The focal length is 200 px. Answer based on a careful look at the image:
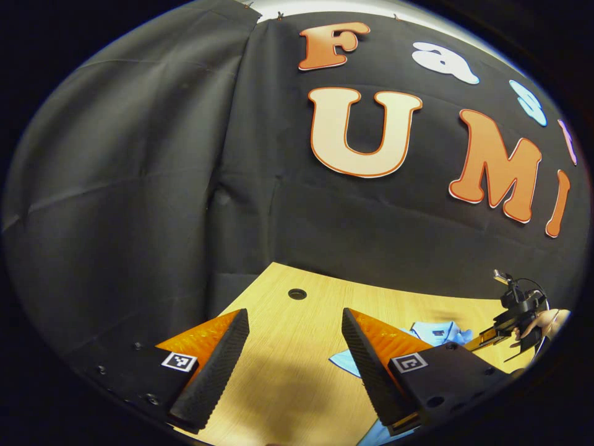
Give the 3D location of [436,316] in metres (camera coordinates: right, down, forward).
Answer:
(0.427, 0.319, 0.427)

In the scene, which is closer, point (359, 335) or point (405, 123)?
point (359, 335)

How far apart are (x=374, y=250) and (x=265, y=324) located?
0.397 meters

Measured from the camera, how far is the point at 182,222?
1.550ft

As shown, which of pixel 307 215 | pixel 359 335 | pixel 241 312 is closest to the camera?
pixel 359 335

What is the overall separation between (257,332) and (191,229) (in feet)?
1.157

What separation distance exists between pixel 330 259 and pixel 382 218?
23.1 centimetres

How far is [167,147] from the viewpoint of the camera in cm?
38.6

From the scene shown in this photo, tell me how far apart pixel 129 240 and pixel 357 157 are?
664mm

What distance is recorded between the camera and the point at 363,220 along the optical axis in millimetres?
563

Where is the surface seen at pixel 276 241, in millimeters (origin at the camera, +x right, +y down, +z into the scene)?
(-72, 74, 701)

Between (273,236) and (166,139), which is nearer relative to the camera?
(166,139)

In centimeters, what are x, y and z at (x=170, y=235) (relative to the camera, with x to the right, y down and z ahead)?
(-33.9, 3.4, 45.3)

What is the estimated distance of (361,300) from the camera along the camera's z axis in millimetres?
537

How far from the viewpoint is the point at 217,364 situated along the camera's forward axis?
70mm

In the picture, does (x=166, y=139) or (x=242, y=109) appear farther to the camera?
(x=242, y=109)

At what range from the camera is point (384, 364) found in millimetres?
65

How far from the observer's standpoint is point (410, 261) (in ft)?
1.742

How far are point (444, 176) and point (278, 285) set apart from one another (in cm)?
61.1

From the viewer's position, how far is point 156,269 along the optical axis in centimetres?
43.4

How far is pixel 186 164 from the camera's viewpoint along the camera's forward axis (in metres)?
0.441

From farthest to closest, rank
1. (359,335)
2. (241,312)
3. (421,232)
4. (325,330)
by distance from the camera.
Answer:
(421,232) > (325,330) > (241,312) > (359,335)

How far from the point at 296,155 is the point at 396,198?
33.9cm
